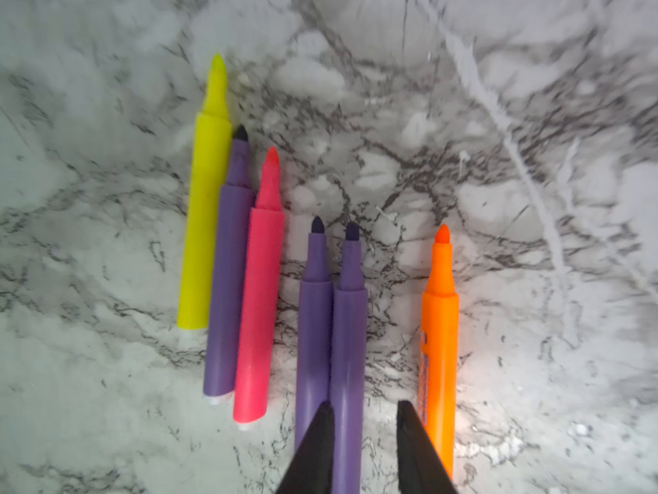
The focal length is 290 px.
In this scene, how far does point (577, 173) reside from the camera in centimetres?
10.1

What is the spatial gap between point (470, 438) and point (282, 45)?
0.186 meters

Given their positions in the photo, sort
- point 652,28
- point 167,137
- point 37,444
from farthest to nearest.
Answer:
point 37,444, point 167,137, point 652,28

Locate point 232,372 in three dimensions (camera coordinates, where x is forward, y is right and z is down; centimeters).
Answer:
(14.5, -4.5, 5.7)

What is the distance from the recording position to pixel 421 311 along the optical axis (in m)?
0.124

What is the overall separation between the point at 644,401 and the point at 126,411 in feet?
0.841

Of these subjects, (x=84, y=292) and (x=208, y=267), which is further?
(x=84, y=292)

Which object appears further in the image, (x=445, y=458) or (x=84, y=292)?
(x=84, y=292)

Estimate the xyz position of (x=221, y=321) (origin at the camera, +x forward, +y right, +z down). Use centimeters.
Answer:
(14.1, -4.9, 3.3)

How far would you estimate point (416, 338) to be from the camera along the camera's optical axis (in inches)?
4.93

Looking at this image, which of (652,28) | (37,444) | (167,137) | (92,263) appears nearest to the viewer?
(652,28)

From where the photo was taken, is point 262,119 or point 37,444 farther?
point 37,444

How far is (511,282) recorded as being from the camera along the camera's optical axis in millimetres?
111

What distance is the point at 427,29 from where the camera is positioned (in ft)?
0.379

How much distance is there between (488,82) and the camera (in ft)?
0.358

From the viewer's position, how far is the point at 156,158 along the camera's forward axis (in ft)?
0.536

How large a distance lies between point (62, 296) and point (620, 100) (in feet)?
0.959

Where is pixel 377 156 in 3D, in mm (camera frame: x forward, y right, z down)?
(126, 22, -37)

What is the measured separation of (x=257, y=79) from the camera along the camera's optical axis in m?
0.142

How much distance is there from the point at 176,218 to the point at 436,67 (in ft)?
0.469

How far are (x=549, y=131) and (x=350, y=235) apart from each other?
0.286ft

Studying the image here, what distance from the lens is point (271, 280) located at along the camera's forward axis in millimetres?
137

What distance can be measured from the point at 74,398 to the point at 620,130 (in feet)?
1.010
